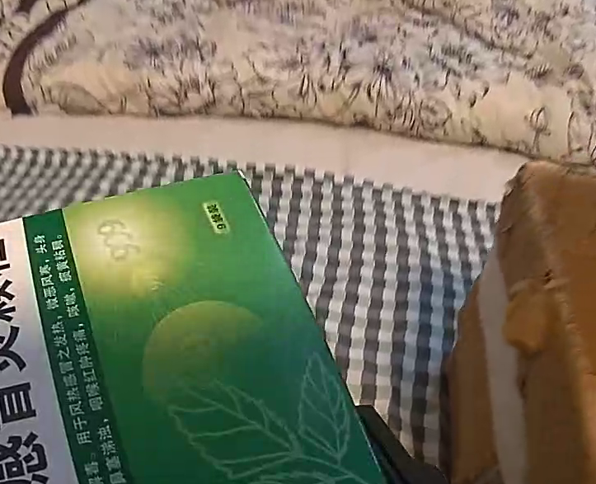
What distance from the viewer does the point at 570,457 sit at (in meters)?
0.13

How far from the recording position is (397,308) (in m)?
0.36

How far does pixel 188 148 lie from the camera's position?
1.727 ft

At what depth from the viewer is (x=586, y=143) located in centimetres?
53.0

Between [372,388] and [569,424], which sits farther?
[372,388]

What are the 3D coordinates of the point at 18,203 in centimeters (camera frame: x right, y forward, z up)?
(-26.2, 43.1, 4.0)

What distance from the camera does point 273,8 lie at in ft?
2.21

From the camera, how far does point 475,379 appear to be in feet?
0.79

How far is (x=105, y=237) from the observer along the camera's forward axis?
0.322ft

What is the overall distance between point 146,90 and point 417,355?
427mm

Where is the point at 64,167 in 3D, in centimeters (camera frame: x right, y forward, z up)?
(-23.5, 47.9, 7.9)

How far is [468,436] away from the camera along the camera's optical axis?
0.23 m

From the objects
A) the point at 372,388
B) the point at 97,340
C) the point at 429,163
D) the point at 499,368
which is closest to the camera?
the point at 97,340

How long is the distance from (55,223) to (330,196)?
1.233 feet

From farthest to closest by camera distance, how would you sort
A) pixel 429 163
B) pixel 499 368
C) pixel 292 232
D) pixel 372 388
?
pixel 429 163
pixel 292 232
pixel 372 388
pixel 499 368

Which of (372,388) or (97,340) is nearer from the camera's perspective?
(97,340)

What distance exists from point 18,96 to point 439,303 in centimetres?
56.7

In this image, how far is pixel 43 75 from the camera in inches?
22.47

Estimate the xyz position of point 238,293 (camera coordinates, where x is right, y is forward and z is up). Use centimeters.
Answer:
(-1.1, 9.8, -1.0)

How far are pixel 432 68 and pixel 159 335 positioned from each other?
1.836 feet

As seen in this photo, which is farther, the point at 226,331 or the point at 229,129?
the point at 229,129

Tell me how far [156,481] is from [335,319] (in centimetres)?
28.4

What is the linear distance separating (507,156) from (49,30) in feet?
2.08
